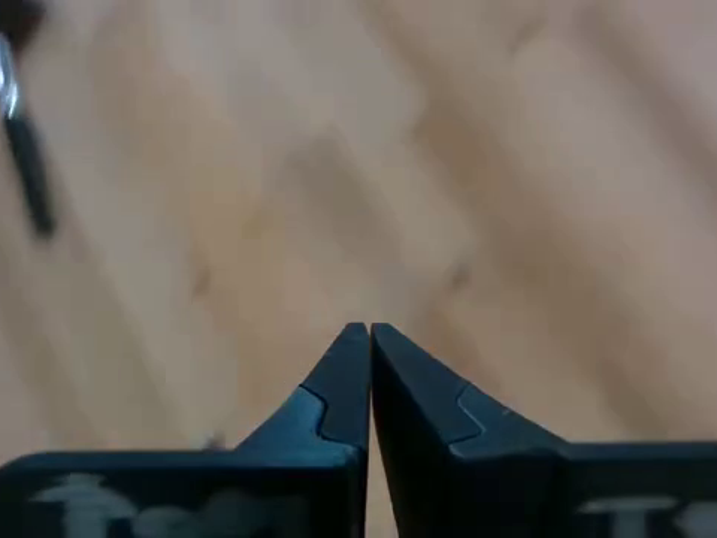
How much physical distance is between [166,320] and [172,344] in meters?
0.01

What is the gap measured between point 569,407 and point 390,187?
109 millimetres

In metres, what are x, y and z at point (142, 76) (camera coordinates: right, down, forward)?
(-0.113, -0.101, 0.247)

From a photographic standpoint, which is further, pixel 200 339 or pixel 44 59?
pixel 44 59

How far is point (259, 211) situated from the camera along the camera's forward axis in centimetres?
22.2

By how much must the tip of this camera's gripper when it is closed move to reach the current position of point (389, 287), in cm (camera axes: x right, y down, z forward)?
(0.8, -1.0, 9.2)

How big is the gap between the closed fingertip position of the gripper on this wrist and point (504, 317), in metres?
0.10

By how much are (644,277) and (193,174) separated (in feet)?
0.65

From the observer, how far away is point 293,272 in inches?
8.40

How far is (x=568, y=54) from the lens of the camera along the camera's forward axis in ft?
0.65

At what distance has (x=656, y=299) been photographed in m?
0.18

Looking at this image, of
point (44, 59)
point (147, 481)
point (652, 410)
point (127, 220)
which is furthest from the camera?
point (44, 59)

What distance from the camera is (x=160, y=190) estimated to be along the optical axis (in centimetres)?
23.6

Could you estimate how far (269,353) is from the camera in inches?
8.29

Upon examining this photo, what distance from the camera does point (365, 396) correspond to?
7.1 centimetres

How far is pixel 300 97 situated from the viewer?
225 mm

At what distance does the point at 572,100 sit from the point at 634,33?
0.112ft

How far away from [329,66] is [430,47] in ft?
0.15

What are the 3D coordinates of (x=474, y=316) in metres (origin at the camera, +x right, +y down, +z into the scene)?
(0.045, 0.018, 0.192)

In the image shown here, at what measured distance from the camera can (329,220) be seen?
0.697 ft

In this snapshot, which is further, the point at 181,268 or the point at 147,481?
the point at 181,268

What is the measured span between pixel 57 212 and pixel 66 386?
0.09 metres

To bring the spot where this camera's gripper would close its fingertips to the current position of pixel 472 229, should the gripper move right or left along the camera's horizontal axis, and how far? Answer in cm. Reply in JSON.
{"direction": "right", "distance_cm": 4.1}

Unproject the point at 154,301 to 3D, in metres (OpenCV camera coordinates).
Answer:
(-0.098, 0.015, 0.228)

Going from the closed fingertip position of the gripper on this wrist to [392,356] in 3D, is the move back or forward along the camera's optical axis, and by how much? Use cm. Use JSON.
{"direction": "back", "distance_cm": 2.4}

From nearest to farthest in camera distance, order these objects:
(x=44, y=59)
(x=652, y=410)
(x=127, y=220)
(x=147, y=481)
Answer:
(x=147, y=481)
(x=652, y=410)
(x=127, y=220)
(x=44, y=59)

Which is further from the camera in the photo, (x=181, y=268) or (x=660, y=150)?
(x=181, y=268)
